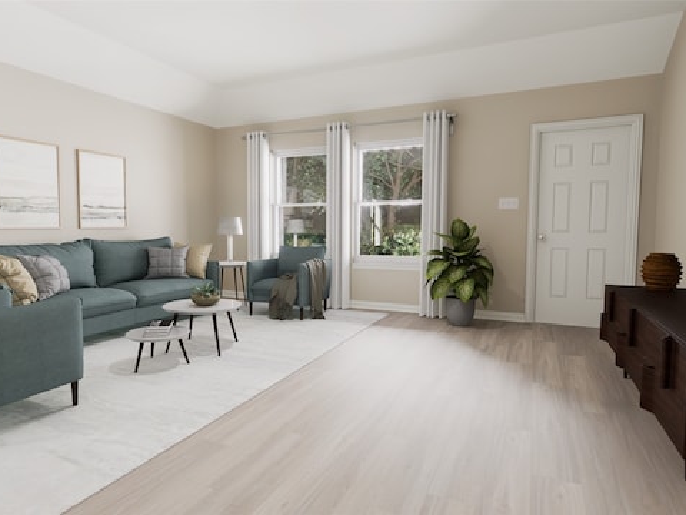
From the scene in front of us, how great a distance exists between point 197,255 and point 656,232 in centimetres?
514

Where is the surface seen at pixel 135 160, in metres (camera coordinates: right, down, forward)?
(-2.72, -1.26, 5.95)

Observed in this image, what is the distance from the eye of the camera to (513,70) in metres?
5.57

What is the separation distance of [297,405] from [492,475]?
1.27m

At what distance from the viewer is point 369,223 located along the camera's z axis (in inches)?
264

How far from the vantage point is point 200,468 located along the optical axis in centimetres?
223

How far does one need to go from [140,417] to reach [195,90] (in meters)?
4.95

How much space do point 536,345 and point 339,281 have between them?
2706 mm

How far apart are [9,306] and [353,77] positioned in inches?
190

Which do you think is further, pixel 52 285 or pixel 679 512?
pixel 52 285

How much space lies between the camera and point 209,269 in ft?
19.2

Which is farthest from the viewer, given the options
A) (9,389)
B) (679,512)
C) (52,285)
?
(52,285)

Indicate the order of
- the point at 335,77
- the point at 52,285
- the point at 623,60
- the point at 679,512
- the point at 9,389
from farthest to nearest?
the point at 335,77
the point at 623,60
the point at 52,285
the point at 9,389
the point at 679,512

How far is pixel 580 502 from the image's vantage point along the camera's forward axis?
2.10 meters

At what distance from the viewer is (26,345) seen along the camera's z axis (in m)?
2.51

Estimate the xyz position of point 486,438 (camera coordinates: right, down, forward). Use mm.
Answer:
(784, 998, 2692)

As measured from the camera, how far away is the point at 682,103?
177 inches

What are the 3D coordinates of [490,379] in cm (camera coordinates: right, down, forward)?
(112, 93, 373)

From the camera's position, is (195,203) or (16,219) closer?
(16,219)

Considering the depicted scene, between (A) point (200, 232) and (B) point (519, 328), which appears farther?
(A) point (200, 232)

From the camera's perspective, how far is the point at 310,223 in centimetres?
706

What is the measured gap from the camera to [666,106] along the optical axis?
16.7 ft

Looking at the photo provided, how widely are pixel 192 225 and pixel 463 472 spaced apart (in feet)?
18.7
